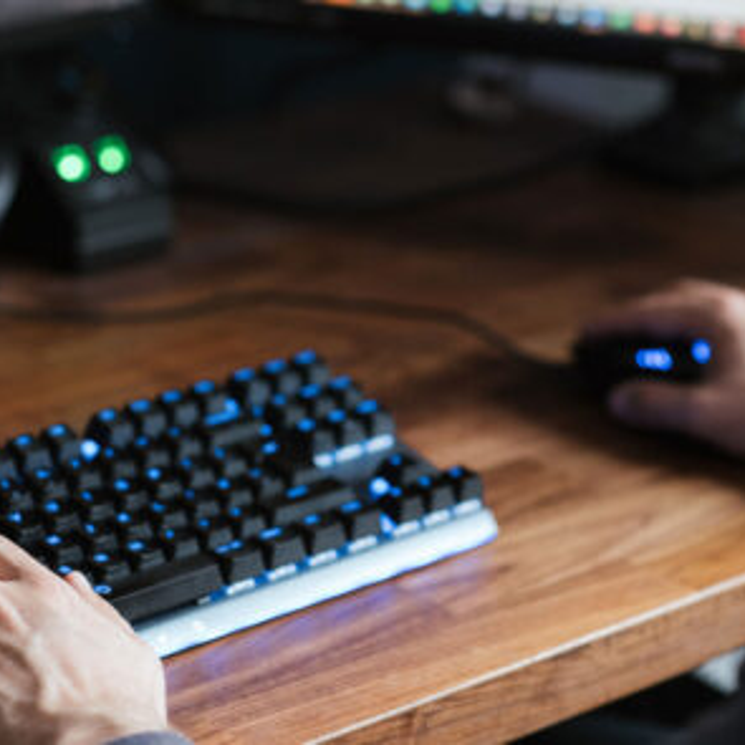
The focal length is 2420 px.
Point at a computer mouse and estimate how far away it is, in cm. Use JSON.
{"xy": [642, 359], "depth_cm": 161.7}
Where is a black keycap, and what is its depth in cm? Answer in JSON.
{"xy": [167, 587], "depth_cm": 135.7}
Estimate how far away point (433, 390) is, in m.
1.634
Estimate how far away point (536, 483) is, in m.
1.526
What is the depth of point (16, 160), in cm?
181.7
